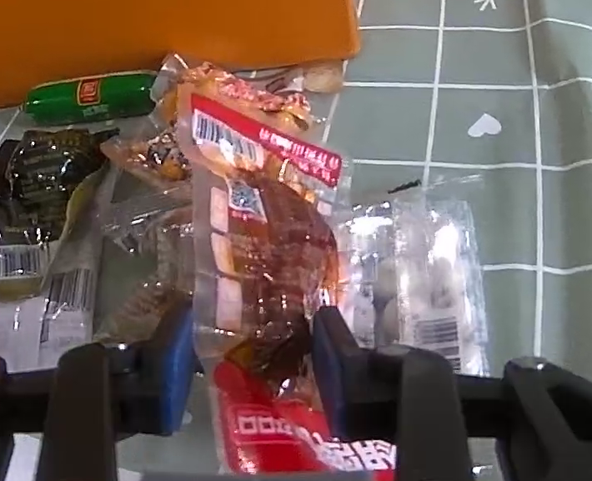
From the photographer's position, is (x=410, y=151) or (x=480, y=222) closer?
(x=480, y=222)

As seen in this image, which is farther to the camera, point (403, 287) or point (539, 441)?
point (403, 287)

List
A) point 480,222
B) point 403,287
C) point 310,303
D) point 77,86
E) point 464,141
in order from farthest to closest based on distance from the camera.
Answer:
1. point 77,86
2. point 464,141
3. point 480,222
4. point 403,287
5. point 310,303

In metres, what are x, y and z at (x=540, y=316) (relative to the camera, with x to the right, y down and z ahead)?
(0.087, 0.028, 0.210)

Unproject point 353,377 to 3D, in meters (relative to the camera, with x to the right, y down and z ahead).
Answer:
(0.009, 0.021, 0.096)

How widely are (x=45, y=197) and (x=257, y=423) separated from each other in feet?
0.541

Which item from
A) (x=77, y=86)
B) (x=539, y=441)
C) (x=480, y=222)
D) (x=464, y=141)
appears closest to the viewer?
(x=539, y=441)

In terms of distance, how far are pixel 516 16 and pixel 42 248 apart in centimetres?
27.0

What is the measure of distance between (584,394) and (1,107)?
367 mm

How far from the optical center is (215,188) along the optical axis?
0.155 meters

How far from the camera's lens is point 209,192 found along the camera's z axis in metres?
0.154

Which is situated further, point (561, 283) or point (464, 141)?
point (464, 141)

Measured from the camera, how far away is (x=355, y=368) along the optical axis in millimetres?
98

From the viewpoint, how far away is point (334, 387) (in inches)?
3.87

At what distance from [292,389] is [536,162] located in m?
0.167

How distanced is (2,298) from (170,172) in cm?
9.1

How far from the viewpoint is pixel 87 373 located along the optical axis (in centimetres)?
8.3

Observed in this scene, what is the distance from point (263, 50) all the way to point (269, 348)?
210 mm

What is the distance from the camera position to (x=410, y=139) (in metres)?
0.273

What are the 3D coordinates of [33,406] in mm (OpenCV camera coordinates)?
(-38, 25, 84)

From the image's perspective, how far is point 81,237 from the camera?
0.259m

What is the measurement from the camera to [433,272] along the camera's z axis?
0.687 feet

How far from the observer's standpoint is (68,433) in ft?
0.228
